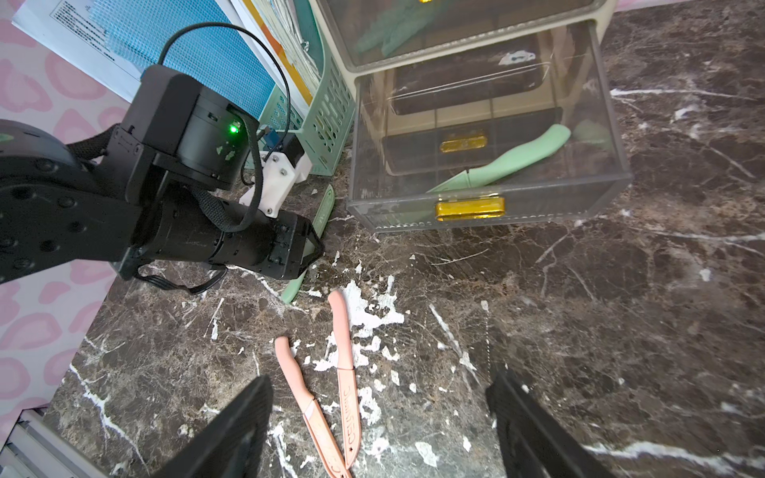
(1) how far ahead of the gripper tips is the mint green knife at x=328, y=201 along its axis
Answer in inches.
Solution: 12.5 inches.
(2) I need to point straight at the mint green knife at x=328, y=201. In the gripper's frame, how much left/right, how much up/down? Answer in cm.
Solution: Left by 8.0 centimeters, down by 4.3 centimeters.
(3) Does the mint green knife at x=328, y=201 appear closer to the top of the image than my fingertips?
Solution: Yes.
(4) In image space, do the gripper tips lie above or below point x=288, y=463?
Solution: Above.
